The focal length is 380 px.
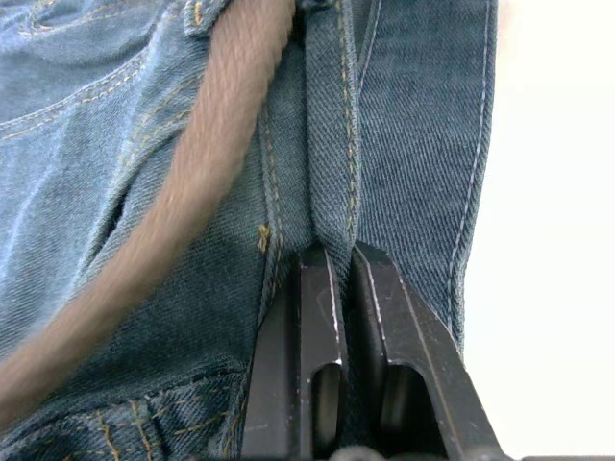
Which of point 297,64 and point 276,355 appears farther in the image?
point 297,64

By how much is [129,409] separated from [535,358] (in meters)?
0.089

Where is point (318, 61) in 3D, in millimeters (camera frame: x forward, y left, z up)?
(91, -3, 40)

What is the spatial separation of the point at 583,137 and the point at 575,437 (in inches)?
2.89

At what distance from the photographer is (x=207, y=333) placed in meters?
0.084

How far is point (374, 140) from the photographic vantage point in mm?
105

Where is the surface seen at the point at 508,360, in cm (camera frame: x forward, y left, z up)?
(8.6, -4.7, -3.0)

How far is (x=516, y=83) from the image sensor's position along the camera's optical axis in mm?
109

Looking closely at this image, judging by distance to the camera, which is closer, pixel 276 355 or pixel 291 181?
pixel 276 355

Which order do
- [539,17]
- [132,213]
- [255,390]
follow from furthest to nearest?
[539,17], [132,213], [255,390]

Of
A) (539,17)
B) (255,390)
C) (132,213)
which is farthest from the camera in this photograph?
(539,17)

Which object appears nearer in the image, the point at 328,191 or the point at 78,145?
the point at 328,191

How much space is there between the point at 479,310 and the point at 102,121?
0.399ft

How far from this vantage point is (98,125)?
11.8 cm

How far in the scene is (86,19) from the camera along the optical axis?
0.447 ft

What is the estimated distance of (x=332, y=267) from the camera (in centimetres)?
8.0

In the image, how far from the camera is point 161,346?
0.080m

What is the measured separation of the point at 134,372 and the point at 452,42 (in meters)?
0.123

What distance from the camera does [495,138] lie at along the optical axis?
0.104 metres

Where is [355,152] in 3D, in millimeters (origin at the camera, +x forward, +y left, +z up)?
(89, -11, 18)

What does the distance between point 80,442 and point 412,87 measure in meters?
0.116

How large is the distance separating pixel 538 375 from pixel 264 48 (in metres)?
0.094

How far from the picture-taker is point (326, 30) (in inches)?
3.66
